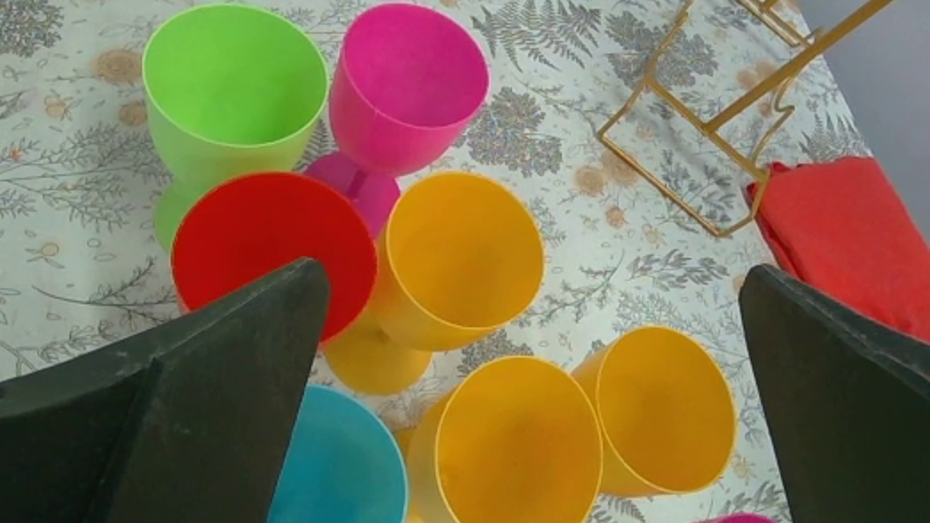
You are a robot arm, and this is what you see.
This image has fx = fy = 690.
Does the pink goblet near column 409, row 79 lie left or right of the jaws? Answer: left
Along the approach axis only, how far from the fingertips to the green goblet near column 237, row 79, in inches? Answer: 8.3 in
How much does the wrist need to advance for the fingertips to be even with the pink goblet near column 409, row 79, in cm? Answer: 25.0 cm
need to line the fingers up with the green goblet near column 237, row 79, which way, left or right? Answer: left
